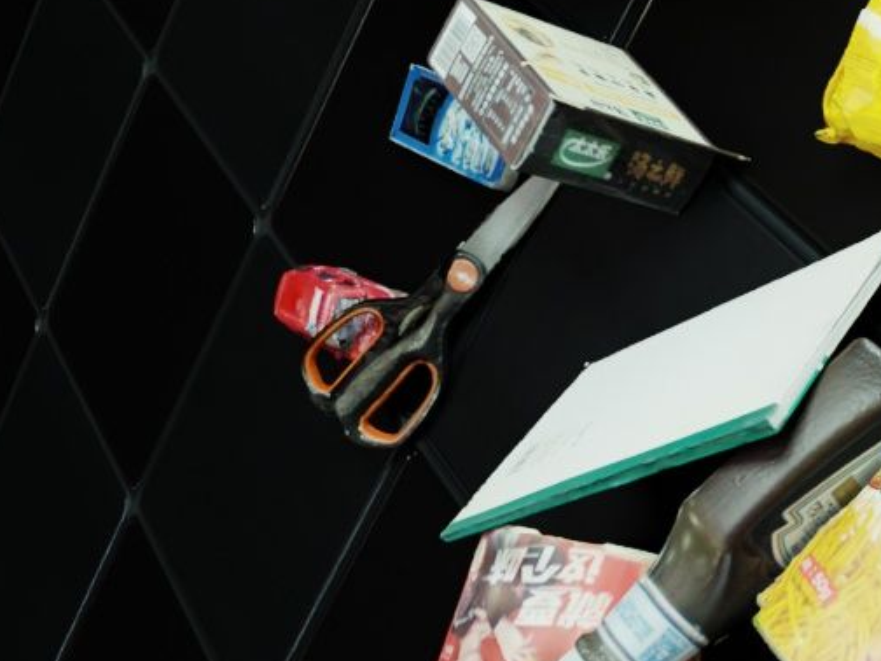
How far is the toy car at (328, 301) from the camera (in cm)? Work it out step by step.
Opposite edges: (280, 278), (381, 331)
Physical size across the line of sight ≈ 7.1 cm
Apparent size = √((381 - 280)² + (331 - 278)²) = 114 px
Focal length ≈ 1600 px
Distance from the camera = focal length × physical size / apparent size = 1600 × 7.1 / 114 = 99.6 cm
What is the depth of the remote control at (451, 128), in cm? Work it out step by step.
Opposite edges: (395, 116), (518, 175)
Physical size across the line of sight ≈ 8.1 cm
Apparent size = √((518 - 395)² + (175 - 116)²) = 136 px
Distance from the camera = focal length × physical size / apparent size = 1600 × 8.1 / 136 = 95.3 cm
